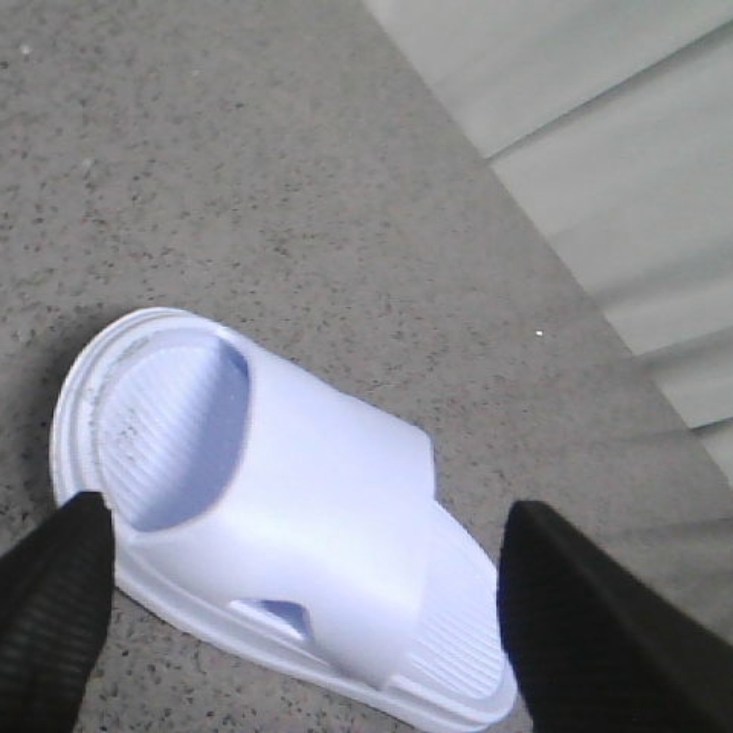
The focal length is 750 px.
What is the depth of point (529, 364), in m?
0.51
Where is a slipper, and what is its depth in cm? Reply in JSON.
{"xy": [286, 533], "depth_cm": 22.4}
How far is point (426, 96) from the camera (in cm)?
51.0
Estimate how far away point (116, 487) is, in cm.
20.9
